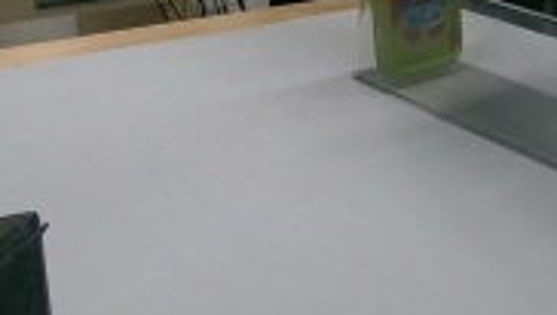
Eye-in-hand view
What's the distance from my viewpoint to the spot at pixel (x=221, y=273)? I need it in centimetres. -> 24.3 centimetres.
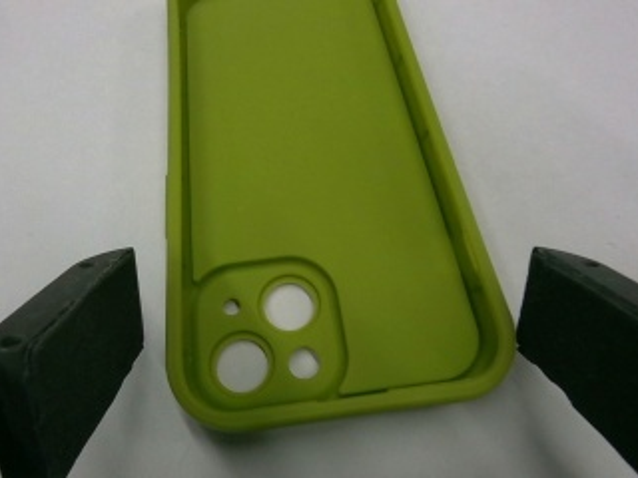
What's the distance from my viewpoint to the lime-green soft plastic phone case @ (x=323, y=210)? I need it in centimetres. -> 12.1 centimetres.
